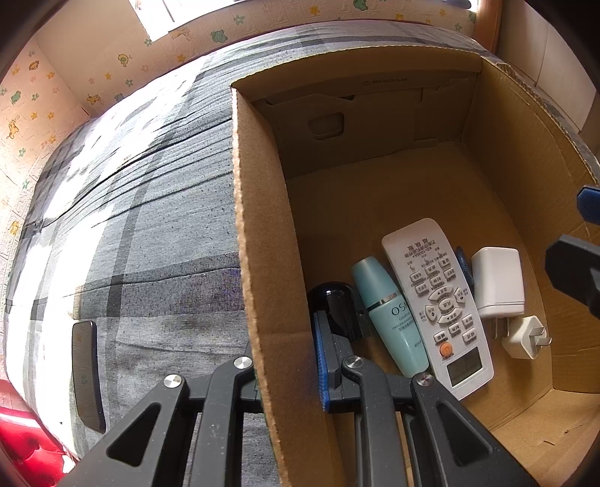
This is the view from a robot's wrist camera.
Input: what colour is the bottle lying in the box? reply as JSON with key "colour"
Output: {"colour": "teal"}
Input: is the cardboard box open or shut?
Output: The cardboard box is open at the top.
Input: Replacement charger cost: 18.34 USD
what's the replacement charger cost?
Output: 18.34 USD
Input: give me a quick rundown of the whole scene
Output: An open container sits on a plaid cloth-covered surface, with a handheld controller, a bottle, plug-in adapters and a few darker items inside. A slim dark object lies on the cloth to the left, and the walls have a small cartoon-like print. Gripper parts show along the bottom and right edges.
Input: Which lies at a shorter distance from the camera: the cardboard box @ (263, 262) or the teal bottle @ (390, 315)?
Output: cardboard box
